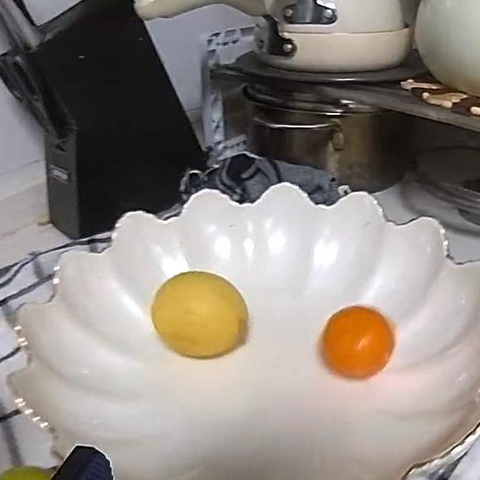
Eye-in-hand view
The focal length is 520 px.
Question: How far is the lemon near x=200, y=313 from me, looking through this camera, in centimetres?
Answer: 32.1 centimetres

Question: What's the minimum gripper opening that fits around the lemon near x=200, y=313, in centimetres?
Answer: 6.3 centimetres

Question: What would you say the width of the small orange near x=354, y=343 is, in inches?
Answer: 1.8 inches

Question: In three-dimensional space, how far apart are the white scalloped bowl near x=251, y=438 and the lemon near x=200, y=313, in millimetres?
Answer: 86 millimetres

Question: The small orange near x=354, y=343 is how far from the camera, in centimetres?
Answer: 30.6 centimetres

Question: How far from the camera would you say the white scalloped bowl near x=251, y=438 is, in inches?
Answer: 11.2 inches

